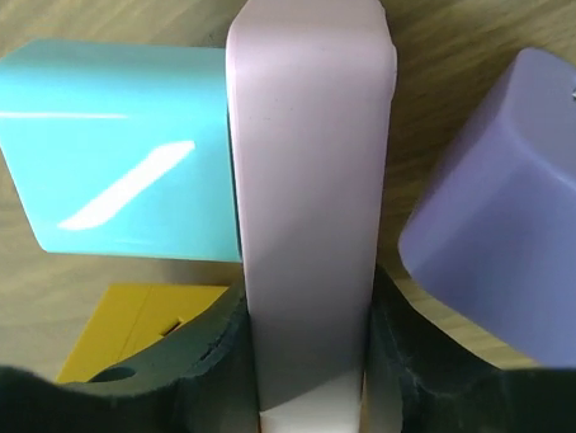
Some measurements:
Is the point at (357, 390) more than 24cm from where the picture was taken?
no
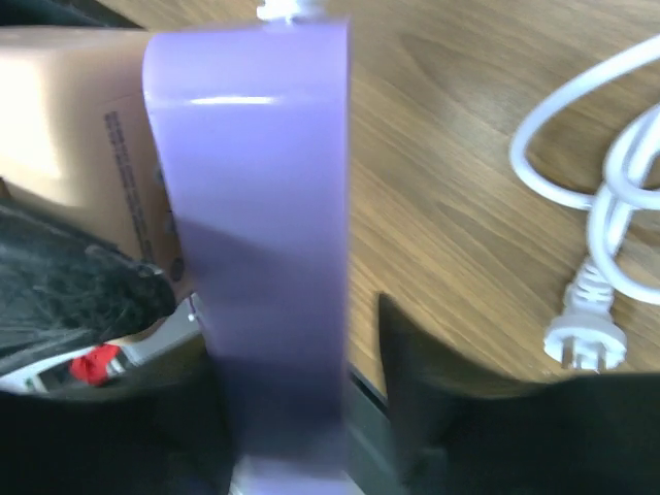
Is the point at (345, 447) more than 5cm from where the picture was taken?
yes
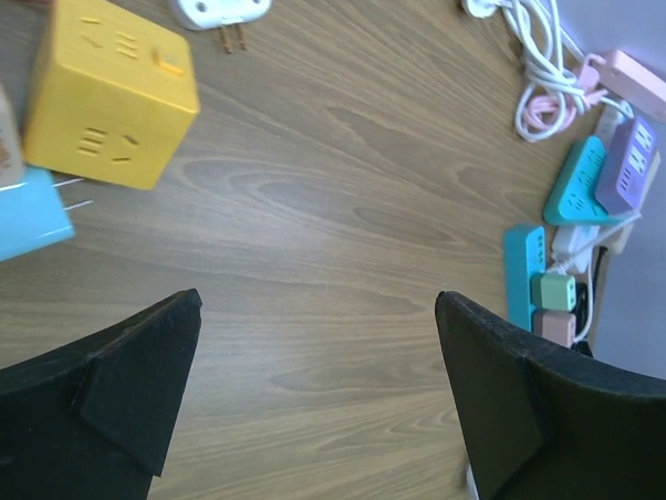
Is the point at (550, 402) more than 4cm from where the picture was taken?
yes
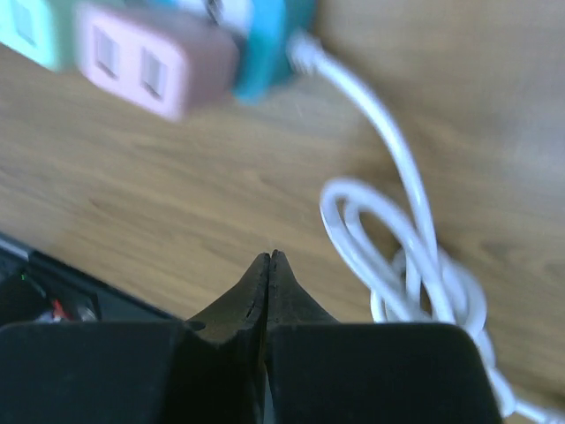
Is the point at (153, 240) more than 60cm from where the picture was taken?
no
